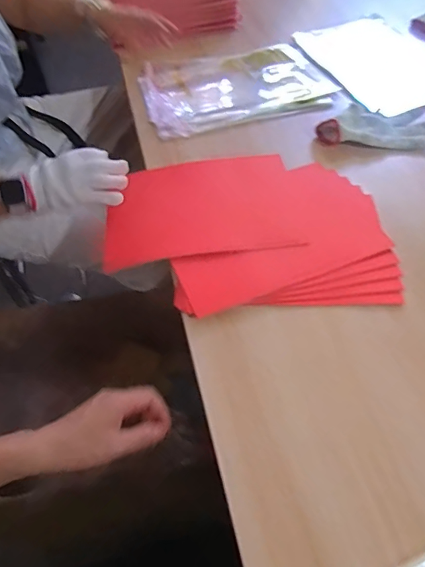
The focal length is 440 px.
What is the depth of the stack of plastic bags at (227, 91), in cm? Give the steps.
Edges: (146, 112), (335, 83)
True size ≈ 38.3 cm
Size in pixels = sqrt((335 - 146)^2 + (112 - 83)^2) = 191 px
Depth = focal length * true size / size in pixels = 440 * 38.3 / 191 = 88.2 cm
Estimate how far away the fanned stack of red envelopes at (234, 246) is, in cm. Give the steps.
Edges: (102, 264), (393, 244)
True size ≈ 42.8 cm
Size in pixels = sqrt((393 - 102)^2 + (264 - 244)^2) = 292 px
Depth = focal length * true size / size in pixels = 440 * 42.8 / 292 = 64.5 cm
